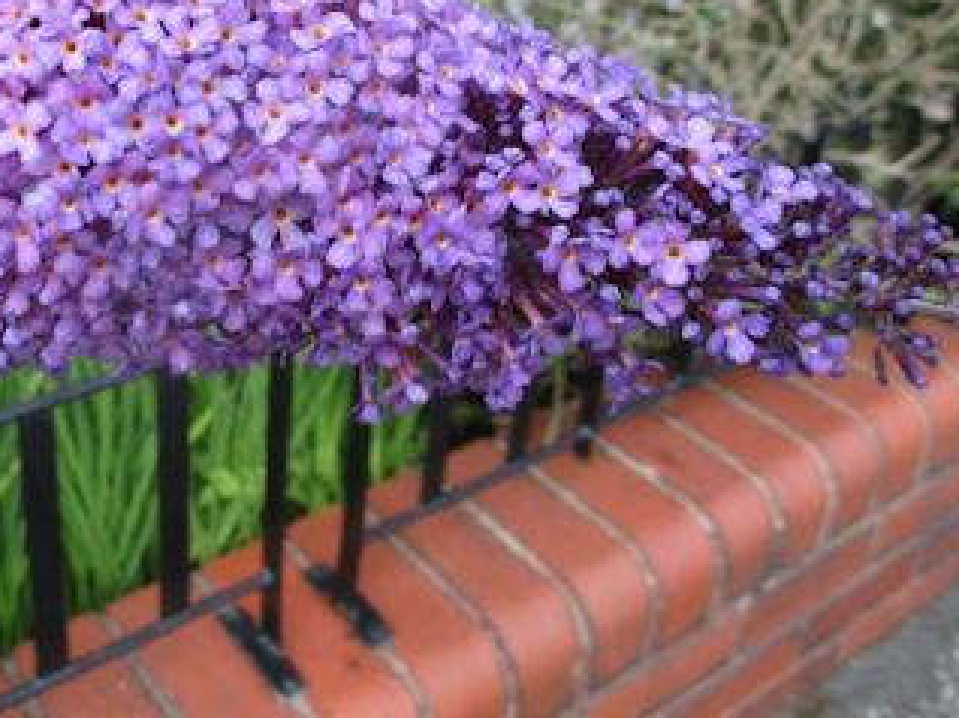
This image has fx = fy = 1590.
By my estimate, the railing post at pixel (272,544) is 41.7 inches from the camera.
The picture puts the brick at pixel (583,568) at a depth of 45.1 inches.
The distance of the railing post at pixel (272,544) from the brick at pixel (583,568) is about 9.6 inches.
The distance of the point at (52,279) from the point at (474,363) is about 7.8 inches.
